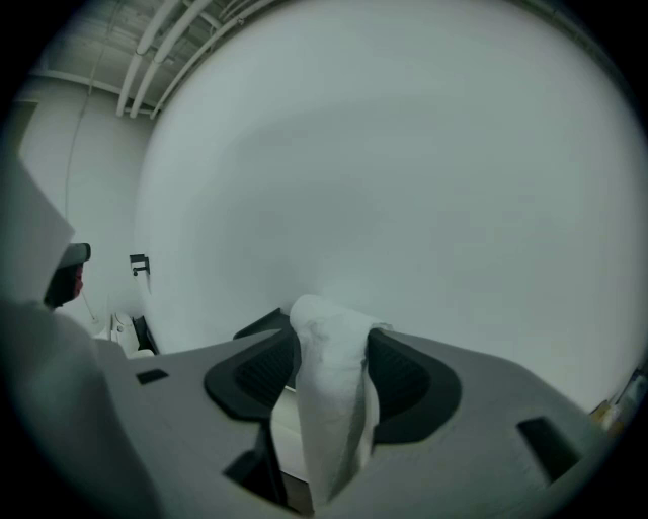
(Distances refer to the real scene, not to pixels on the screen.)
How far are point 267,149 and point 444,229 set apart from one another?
0.267 m

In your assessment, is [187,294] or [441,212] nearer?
[441,212]

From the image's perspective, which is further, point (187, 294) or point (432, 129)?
point (187, 294)

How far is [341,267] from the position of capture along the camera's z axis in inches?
6.97

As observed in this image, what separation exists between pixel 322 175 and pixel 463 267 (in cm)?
19.3

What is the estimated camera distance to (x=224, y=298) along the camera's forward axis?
0.263 m

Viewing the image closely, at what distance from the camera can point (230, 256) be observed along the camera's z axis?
0.246 metres

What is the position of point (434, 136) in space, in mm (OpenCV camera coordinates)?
(128, -138, 126)

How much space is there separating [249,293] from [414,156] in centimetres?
29.9

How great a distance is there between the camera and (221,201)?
0.822 feet

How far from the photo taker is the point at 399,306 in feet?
0.510

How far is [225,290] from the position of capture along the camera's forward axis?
10.22 inches

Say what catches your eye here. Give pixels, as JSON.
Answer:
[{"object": "toilet paper roll", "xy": [331, 390]}]

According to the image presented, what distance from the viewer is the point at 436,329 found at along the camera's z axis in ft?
0.463

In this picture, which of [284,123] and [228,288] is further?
[228,288]

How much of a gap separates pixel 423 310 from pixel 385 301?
0.045m

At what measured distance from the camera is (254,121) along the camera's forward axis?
0.216 meters

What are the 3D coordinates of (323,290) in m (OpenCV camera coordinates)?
(-0.001, 0.044, 0.186)
